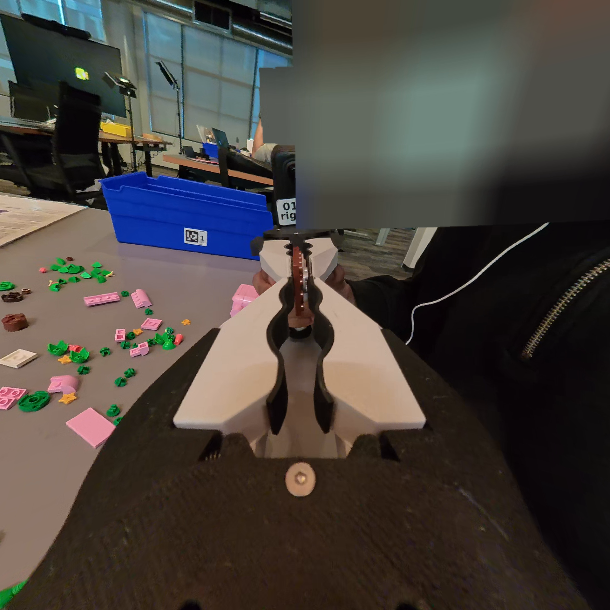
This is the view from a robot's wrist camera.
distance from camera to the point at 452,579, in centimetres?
It's 3.9 centimetres away.

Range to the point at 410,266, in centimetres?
Around 308.9 centimetres.

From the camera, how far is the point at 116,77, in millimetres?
About 2809 millimetres from the camera.

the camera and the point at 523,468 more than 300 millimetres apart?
No

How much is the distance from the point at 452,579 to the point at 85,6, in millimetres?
Around 7705 millimetres, point to point.

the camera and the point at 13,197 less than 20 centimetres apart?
No

